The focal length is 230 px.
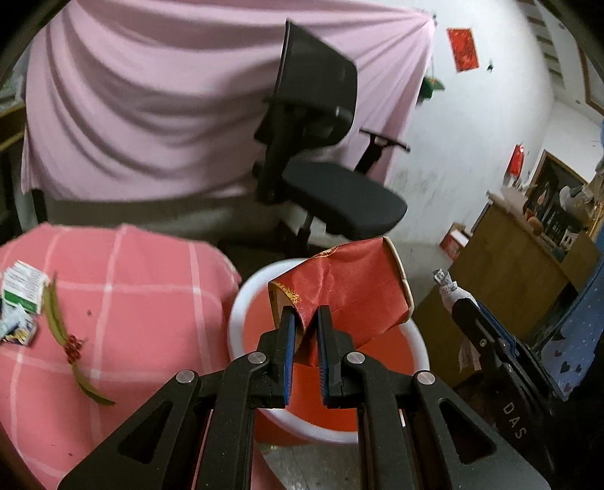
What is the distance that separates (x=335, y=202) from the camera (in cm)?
56.4

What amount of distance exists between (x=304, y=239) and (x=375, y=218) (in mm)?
348

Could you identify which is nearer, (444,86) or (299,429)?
(299,429)

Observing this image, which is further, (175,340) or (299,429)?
(175,340)

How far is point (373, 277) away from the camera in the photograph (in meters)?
0.133

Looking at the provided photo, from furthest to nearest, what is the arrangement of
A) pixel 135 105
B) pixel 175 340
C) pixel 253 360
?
1. pixel 135 105
2. pixel 175 340
3. pixel 253 360

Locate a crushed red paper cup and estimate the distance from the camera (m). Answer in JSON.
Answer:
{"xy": [347, 290], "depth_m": 0.126}

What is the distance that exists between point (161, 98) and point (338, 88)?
642 millimetres

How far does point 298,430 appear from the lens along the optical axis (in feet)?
0.536

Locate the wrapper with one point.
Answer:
(447, 287)

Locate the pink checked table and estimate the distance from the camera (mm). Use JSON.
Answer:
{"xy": [132, 302], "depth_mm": 202}

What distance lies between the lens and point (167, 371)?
167 millimetres

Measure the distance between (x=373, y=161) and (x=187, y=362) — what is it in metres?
0.928

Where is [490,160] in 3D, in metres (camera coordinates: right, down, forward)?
(1.710, -0.863, 1.463)

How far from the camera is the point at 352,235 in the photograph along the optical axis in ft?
1.673

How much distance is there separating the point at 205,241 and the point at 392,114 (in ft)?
3.689

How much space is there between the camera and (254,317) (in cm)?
28.6

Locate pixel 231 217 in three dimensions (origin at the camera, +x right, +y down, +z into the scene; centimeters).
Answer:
(-35.2, -18.4, 108.9)

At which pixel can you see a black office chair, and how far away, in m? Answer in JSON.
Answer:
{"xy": [321, 181], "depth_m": 0.671}

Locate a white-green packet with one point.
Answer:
(23, 287)

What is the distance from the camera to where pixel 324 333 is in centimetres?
8.9

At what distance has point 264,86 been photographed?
27.02 inches
